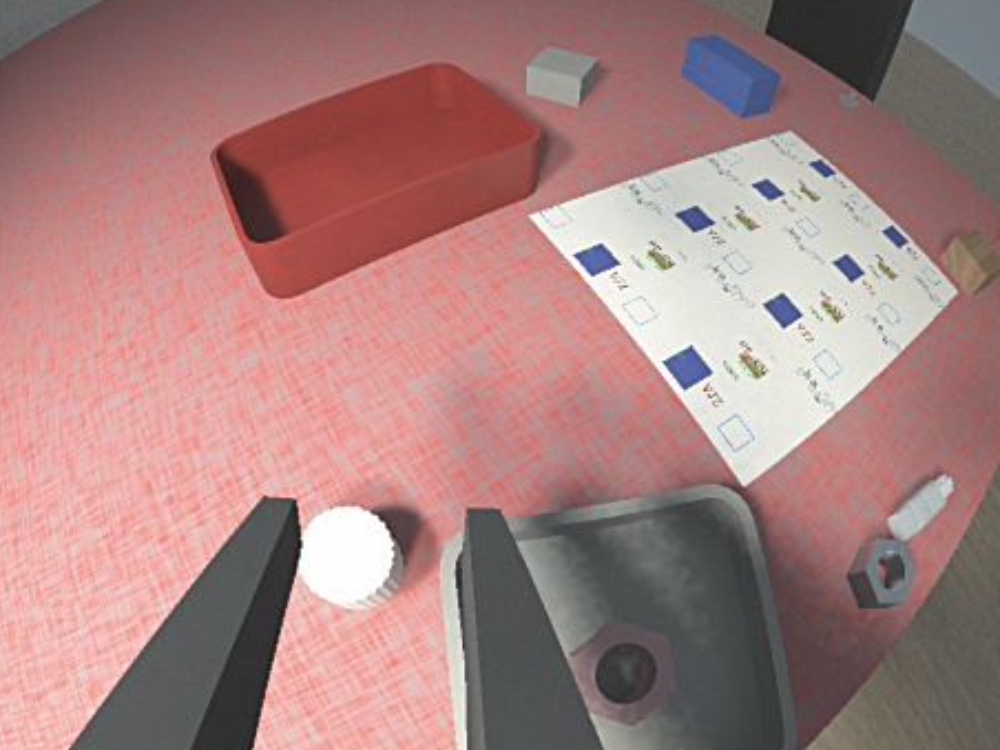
Operator: Are the gripper and the cap at pixel x=350, y=558 aligned to within 3 centimetres? Yes or no?
Robot: no
Operator: Guess how far the plug at pixel x=919, y=507 is from the lens. (in centimeters) Say it as you would aloud.
Robot: nineteen centimetres
Operator: Along the viewing direction, how far away is the nut at pixel x=892, y=569, in centimeters? Say it as you would aloud.
Robot: nineteen centimetres
Operator: What left-right and up-down translation of the end effector aligns it with the nut at pixel x=892, y=569, leaving depth alone, in centimeters? Say it as you would aloud.
Robot: right by twenty-four centimetres, down by nine centimetres
